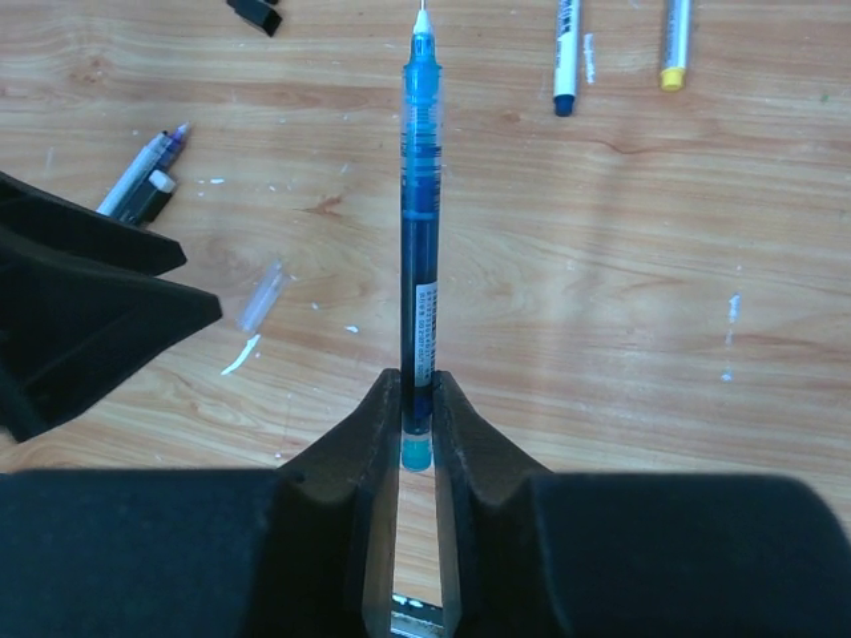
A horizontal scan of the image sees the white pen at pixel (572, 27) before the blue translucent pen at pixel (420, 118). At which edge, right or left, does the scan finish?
left
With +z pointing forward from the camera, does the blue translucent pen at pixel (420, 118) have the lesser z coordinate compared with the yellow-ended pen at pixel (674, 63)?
yes
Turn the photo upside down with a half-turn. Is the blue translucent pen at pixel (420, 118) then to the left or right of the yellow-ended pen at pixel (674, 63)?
right
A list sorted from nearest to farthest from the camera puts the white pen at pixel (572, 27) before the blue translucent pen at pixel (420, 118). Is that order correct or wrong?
wrong
